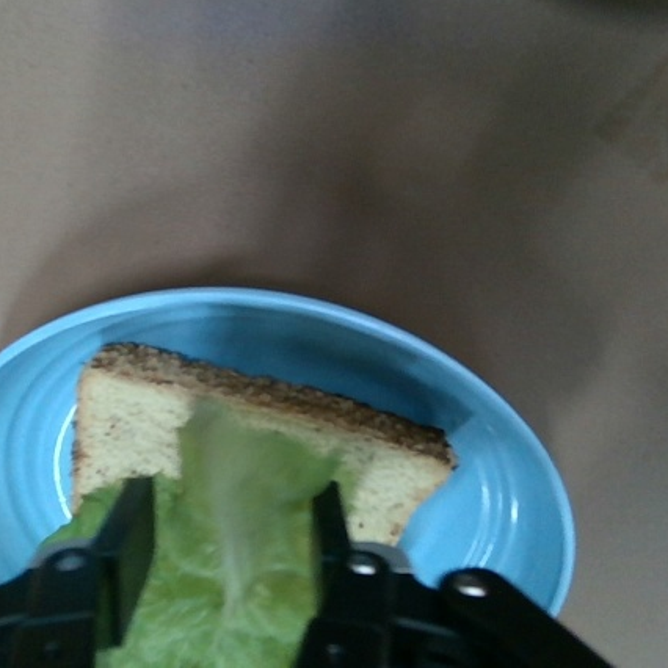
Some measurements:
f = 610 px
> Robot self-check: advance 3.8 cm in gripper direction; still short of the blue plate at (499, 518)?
No.
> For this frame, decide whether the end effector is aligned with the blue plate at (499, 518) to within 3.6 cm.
No.
